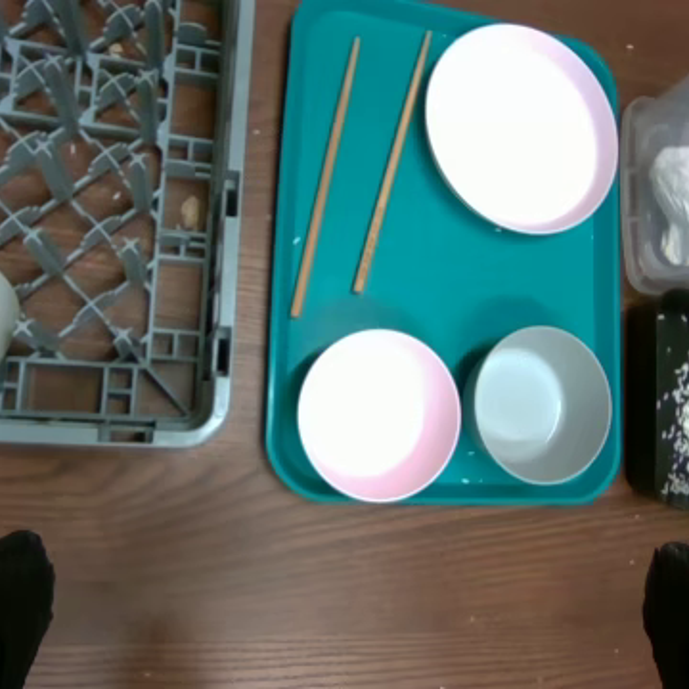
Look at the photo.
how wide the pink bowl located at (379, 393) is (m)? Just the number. 0.119
